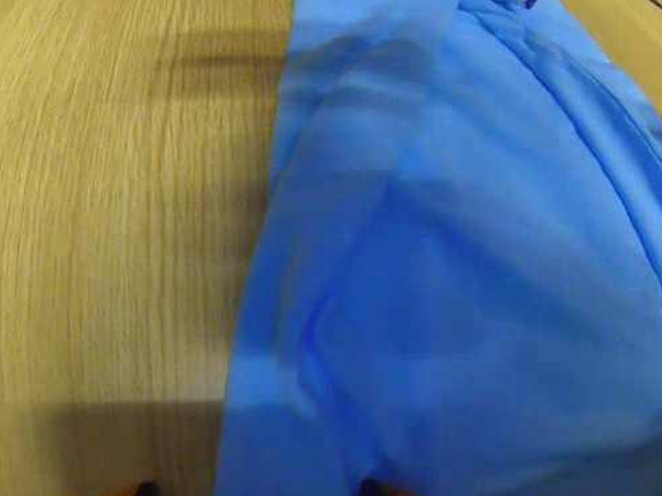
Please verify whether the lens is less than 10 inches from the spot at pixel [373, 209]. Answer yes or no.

yes

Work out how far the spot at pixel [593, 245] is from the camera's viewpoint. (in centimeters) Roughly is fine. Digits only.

17

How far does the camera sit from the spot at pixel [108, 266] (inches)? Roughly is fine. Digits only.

5

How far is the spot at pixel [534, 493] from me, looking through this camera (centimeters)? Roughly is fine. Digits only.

13

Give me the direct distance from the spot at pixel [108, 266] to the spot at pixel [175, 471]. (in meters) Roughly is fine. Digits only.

0.08

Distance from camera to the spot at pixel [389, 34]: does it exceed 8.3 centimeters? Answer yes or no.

yes

